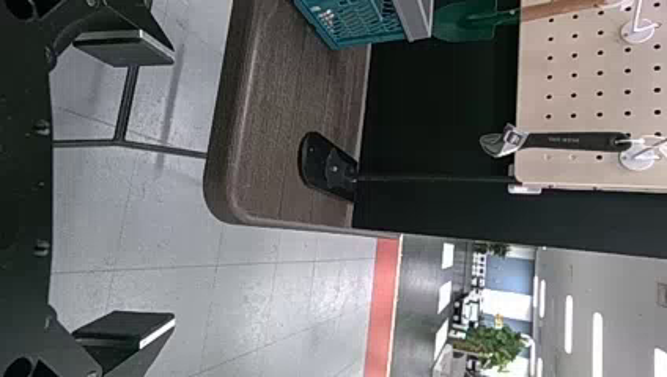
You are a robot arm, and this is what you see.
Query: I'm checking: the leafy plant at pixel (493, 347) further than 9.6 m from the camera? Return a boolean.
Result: false
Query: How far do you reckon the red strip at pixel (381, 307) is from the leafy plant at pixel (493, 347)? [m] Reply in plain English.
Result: Measured in 3D, the distance from the red strip at pixel (381, 307) to the leafy plant at pixel (493, 347) is 2.50 m.
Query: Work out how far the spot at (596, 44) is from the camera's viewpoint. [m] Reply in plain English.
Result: The distance between the lens and the spot at (596, 44) is 0.47 m.
